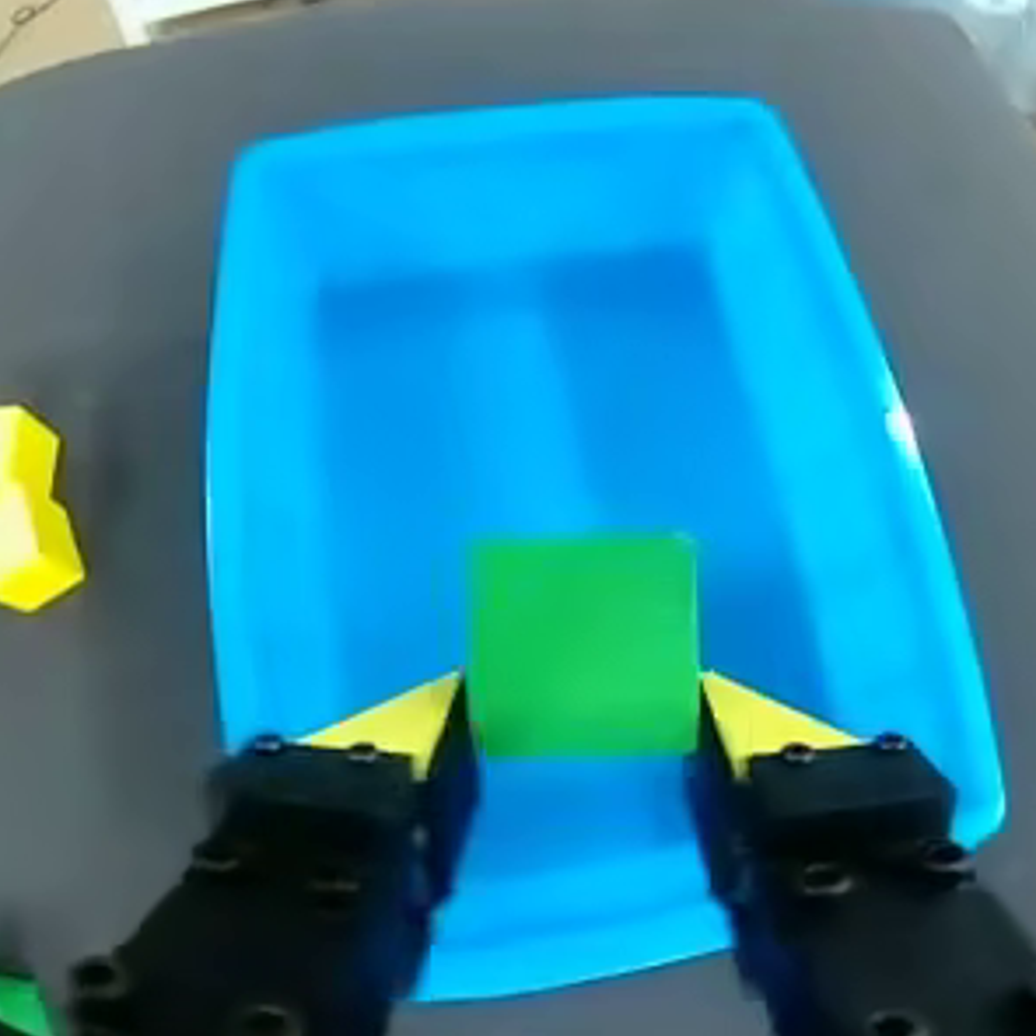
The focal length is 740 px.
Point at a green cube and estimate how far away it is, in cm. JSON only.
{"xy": [579, 645], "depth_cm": 11.2}
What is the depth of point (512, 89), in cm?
31.3
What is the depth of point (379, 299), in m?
0.252
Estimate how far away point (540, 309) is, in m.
0.259
